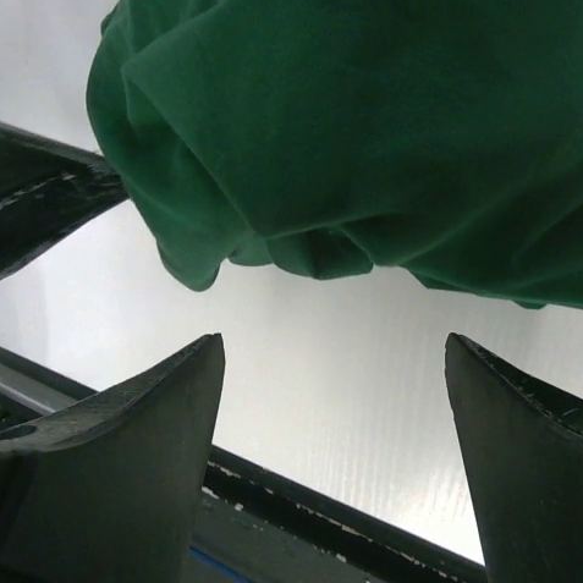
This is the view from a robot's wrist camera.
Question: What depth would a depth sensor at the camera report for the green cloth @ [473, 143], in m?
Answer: Around 0.125 m.

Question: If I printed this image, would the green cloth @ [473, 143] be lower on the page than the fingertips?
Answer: No.

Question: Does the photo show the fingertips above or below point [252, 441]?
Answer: Above.

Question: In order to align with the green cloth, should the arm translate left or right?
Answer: Right.

